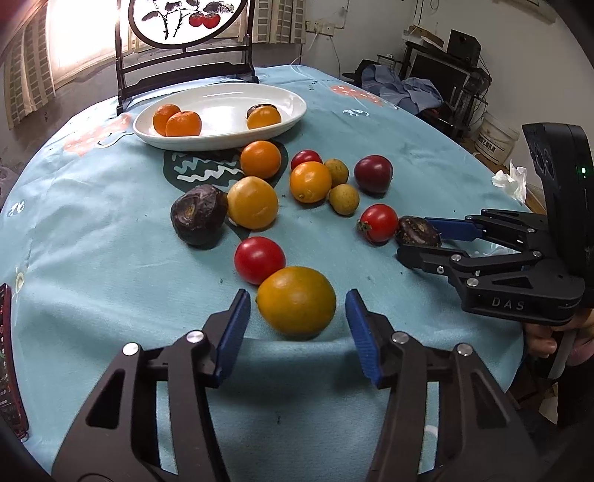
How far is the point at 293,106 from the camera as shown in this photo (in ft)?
1.036

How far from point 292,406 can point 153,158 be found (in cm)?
28.0

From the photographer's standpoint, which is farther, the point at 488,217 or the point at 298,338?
the point at 488,217

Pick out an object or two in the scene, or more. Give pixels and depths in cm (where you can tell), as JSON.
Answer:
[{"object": "orange fruit", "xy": [264, 118], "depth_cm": 24.3}, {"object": "phone", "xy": [9, 375]}, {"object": "yellow-orange citrus", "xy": [296, 300], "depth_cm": 10.6}, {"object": "wrinkled dark fruit", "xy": [199, 214], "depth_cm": 14.1}, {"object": "white oval dish", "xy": [223, 137], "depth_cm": 20.5}]

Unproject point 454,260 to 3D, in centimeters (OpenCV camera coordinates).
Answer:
(9.7, 1.5, 11.6)

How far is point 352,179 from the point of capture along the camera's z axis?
23.1cm

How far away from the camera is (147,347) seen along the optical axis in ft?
0.301

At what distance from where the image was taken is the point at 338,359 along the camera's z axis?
0.327 feet

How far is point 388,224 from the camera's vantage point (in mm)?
163

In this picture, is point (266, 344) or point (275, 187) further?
point (275, 187)

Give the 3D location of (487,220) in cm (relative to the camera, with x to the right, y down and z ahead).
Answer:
(16.1, -1.3, 14.4)

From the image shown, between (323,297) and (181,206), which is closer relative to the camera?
(323,297)

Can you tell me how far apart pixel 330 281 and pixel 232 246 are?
0.073m

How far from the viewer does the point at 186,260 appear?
14.7cm

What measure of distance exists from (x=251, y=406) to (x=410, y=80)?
1.577 meters

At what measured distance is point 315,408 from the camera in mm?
90

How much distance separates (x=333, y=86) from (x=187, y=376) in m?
0.618

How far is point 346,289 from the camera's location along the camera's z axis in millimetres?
146
